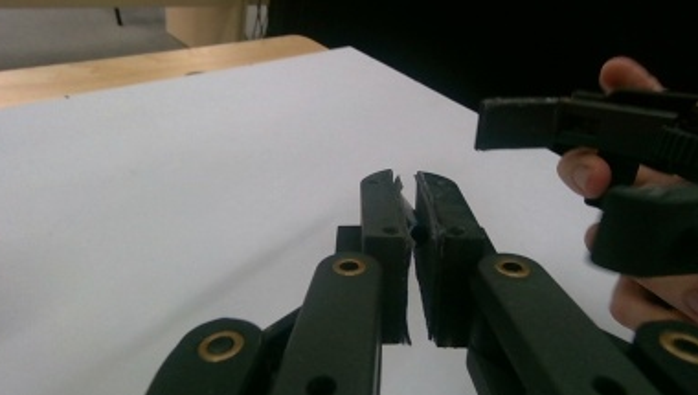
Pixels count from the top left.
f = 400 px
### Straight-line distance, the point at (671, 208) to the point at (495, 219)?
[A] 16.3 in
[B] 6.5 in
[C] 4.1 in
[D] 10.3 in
D

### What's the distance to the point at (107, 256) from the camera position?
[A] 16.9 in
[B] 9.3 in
B

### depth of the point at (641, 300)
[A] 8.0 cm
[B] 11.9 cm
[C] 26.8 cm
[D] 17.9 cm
D

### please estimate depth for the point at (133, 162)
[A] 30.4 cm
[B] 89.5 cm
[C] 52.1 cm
A

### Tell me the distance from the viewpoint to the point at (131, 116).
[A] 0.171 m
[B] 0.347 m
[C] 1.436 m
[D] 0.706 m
B

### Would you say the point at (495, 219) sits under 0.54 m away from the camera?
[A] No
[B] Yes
B

